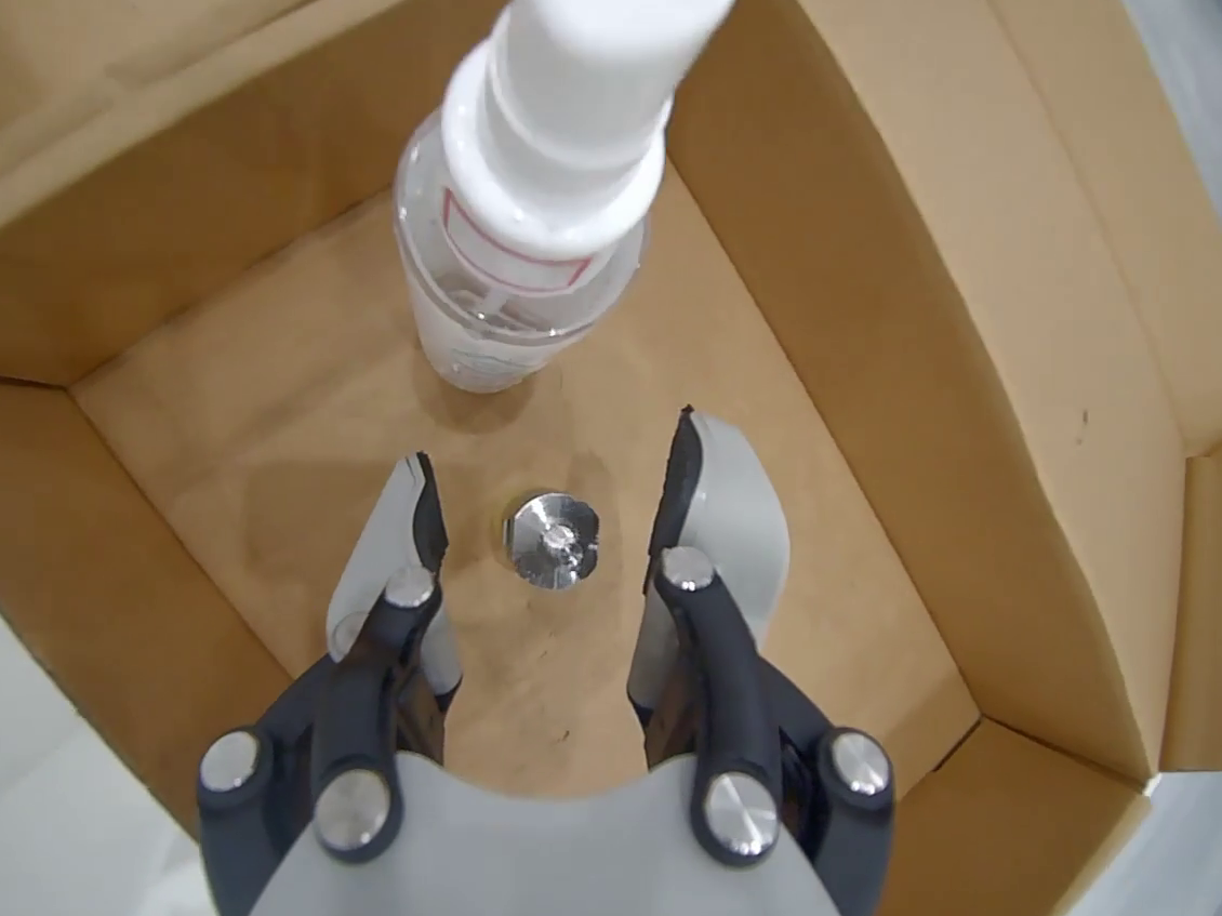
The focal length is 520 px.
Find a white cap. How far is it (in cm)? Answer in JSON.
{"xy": [533, 227], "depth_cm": 5.8}
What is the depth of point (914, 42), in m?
0.153
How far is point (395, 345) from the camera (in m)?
0.165
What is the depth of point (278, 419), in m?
0.159
